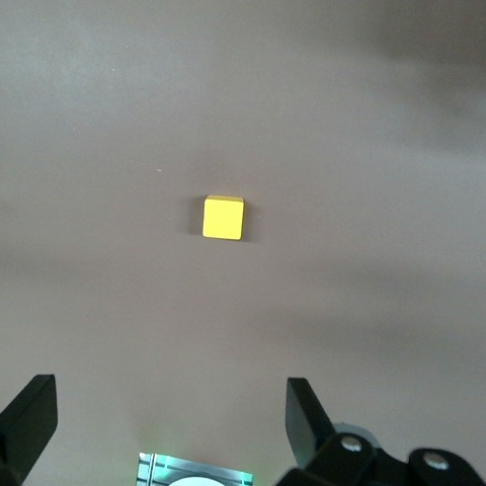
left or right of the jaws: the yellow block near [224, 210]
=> Right
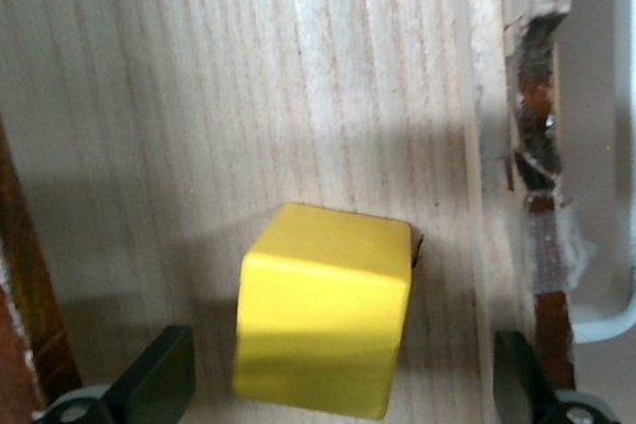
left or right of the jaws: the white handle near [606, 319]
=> Right
